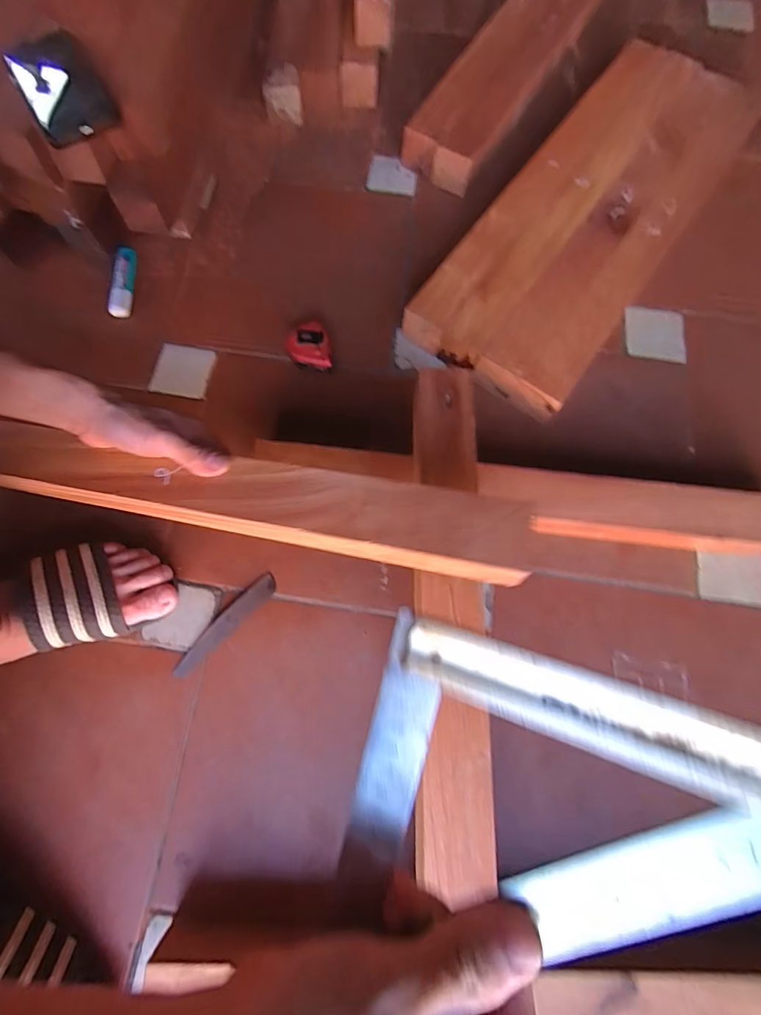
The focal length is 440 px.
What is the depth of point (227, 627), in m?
0.485
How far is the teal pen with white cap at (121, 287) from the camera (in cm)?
60.5
